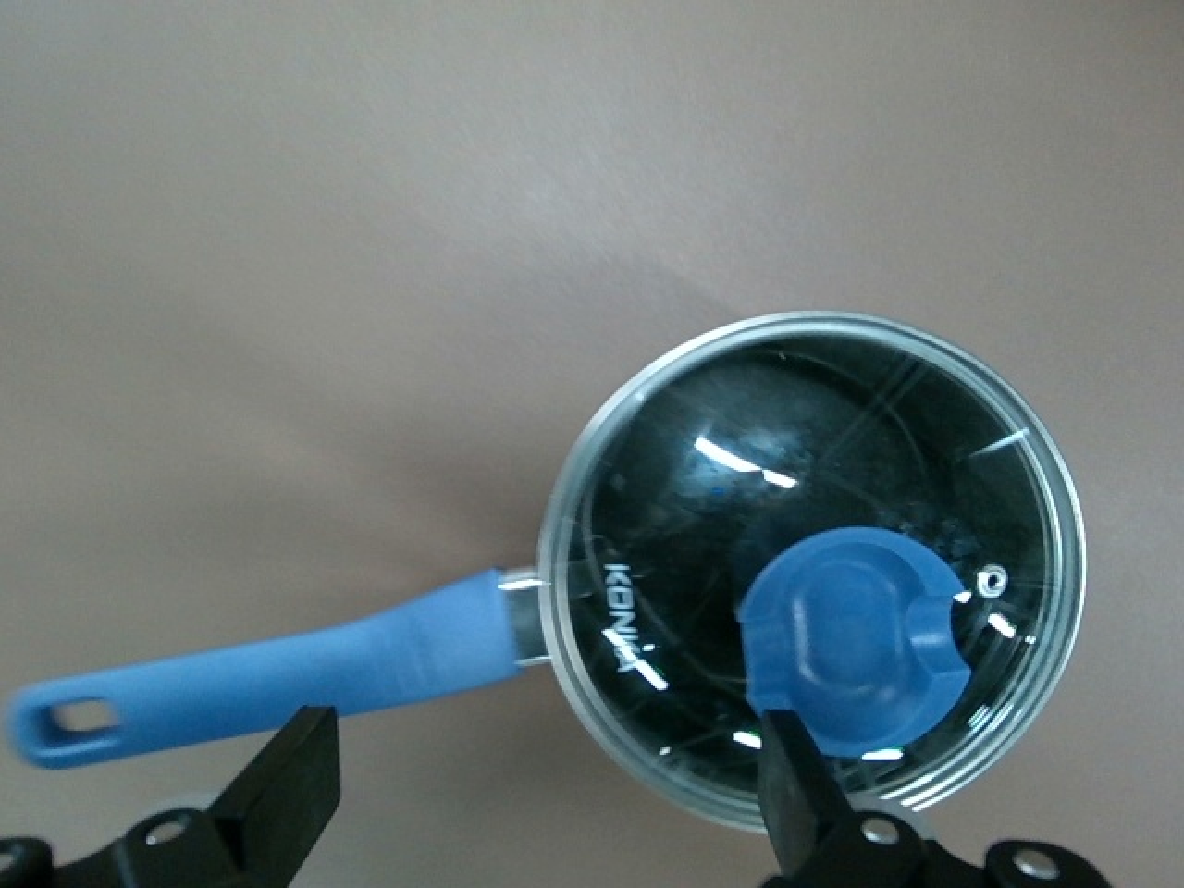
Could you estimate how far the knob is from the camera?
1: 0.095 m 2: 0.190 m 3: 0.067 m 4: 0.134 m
2: 0.190 m
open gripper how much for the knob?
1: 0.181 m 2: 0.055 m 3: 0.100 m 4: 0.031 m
2: 0.055 m
